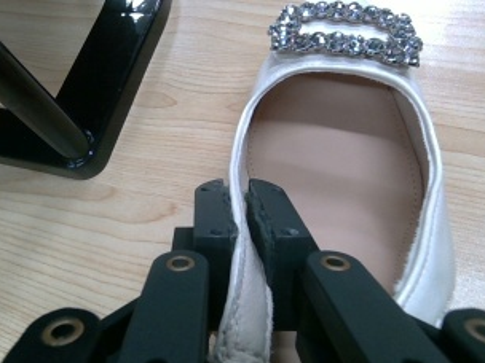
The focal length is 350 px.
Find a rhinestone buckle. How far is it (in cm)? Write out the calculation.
Location: (396, 51)
Endpoints: (276, 22), (420, 39)
Span in pixels = √((420 - 276)² + (39 - 22)²) = 145 px
True span ≈ 4.9 cm
Depth = focal length · true span / span in pixels = 350 · 4.9 / 145 = 11.8 cm
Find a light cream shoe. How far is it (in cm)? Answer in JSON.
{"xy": [337, 140], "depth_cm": 16.3}
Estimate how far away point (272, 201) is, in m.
0.097
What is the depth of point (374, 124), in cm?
16.2
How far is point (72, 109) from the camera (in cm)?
18.4
